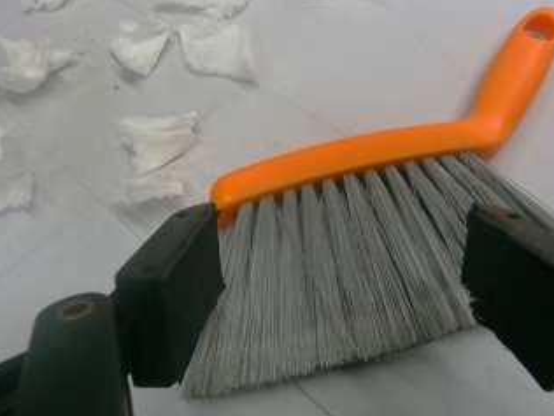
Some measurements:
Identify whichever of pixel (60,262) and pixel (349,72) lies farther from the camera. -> Farther: pixel (349,72)
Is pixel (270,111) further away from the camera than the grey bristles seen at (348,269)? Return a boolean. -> True
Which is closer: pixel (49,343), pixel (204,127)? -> Pixel (49,343) is nearer.
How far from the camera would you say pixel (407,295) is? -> The depth is 10.6 cm.
